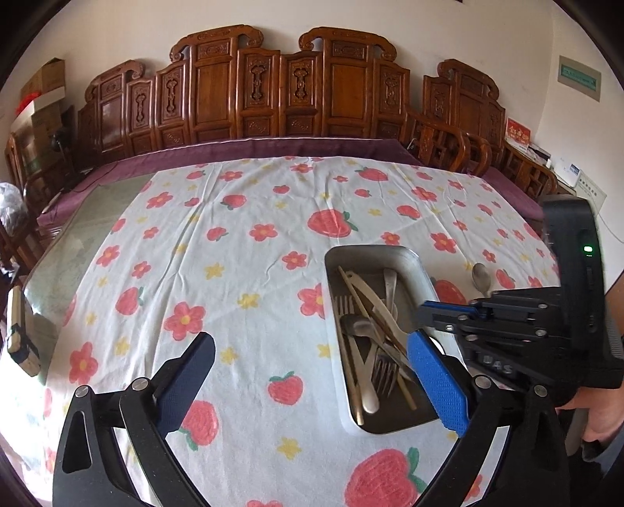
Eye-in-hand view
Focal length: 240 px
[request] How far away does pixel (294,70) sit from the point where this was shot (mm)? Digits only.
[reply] 918
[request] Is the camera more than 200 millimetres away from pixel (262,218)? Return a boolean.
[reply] True
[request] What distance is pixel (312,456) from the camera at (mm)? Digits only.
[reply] 169
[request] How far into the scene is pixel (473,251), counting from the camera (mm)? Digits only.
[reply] 381
